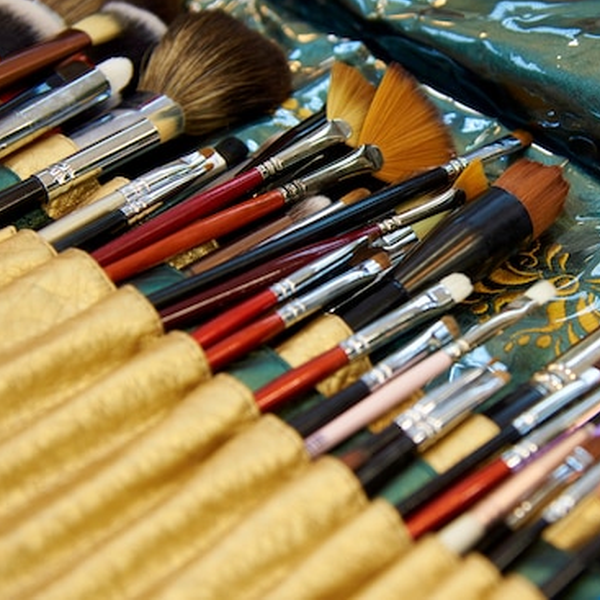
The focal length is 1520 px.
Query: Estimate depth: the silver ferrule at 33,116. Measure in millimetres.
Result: I'd estimate 460 millimetres.
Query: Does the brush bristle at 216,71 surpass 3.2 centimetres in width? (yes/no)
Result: Yes
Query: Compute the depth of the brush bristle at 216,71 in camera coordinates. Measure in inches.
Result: Its depth is about 18.9 inches.
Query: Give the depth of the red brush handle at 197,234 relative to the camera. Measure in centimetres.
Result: I'd say 42.9 centimetres.
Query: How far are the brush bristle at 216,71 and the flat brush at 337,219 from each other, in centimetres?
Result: 7.7 centimetres
